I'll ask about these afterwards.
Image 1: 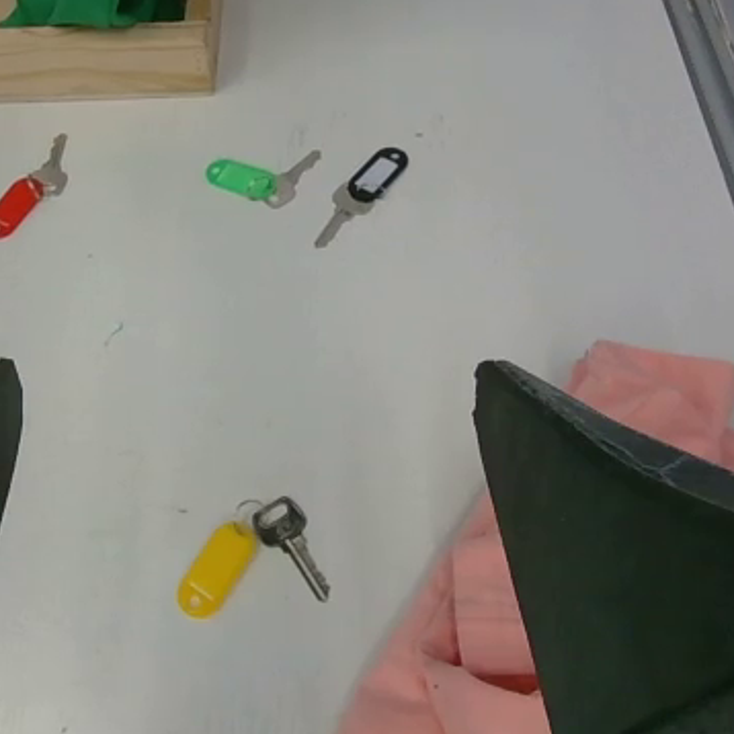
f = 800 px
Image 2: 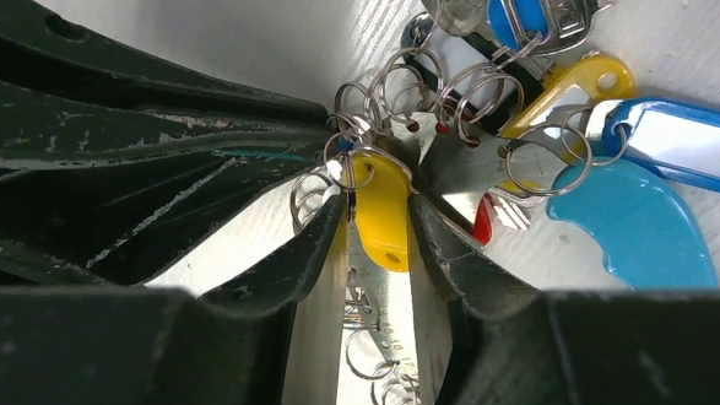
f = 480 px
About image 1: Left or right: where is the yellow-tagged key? left
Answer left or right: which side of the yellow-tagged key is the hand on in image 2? left
